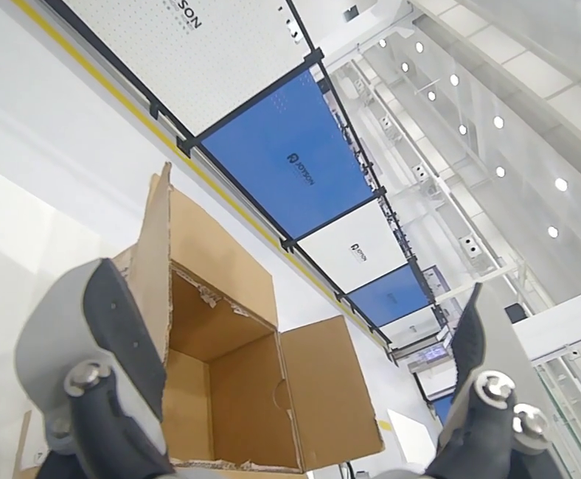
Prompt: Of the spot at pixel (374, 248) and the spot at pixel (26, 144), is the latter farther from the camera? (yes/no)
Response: no

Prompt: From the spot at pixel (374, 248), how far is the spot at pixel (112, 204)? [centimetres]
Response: 319 centimetres

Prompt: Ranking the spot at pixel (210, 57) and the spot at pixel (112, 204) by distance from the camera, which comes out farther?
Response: the spot at pixel (210, 57)

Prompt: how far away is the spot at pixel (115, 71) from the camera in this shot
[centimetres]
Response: 237 centimetres

